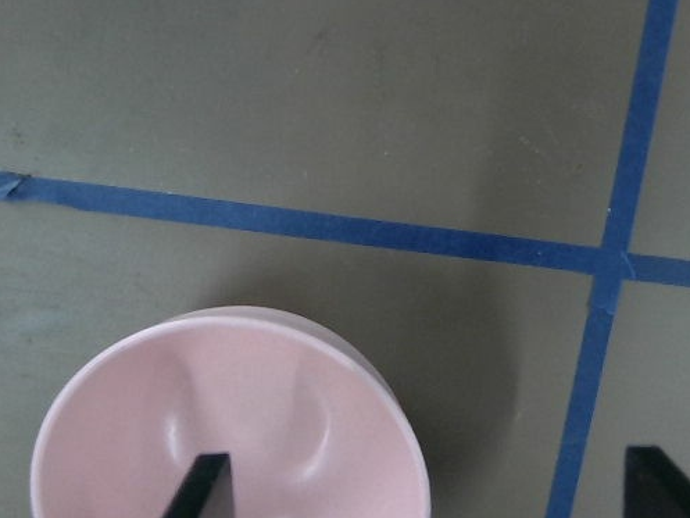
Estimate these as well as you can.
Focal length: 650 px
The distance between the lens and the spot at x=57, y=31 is 21.8 cm.
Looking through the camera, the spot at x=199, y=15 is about 21.4 cm away.
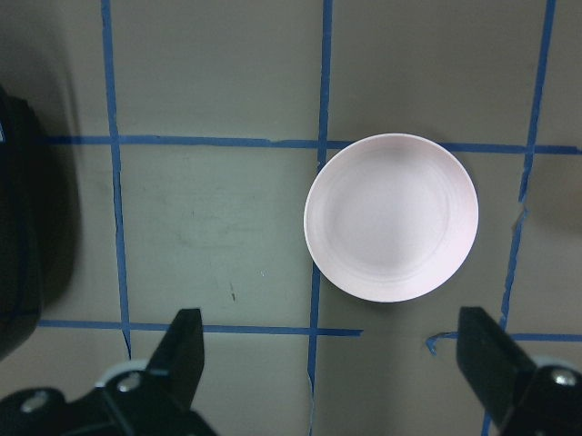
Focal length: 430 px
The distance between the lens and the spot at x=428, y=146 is 46.4 cm.
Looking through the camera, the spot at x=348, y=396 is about 56.2 cm away.
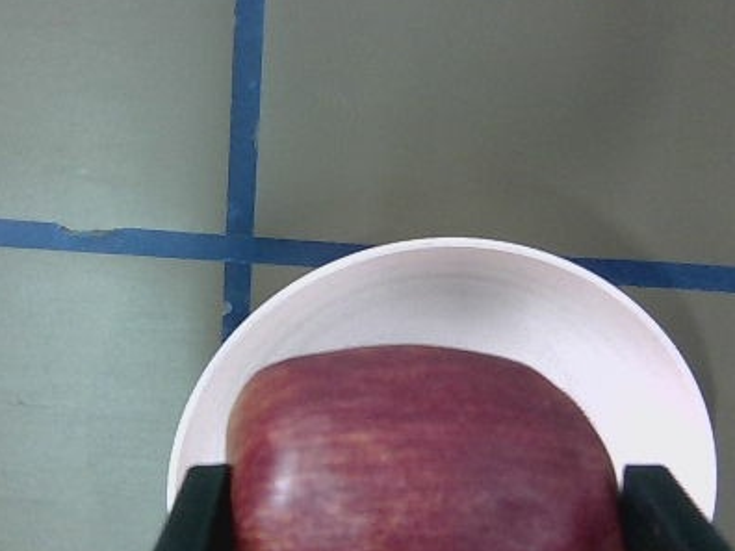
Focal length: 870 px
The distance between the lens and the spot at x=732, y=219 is 31.5 cm.
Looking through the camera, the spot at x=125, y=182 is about 30.3 cm away.
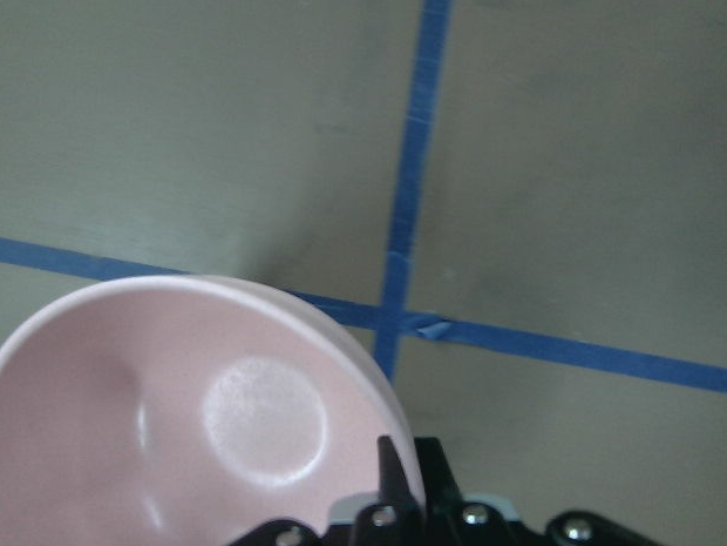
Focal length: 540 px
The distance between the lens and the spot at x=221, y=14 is 19.4 cm.
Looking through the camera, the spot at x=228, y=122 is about 20.1 cm away.
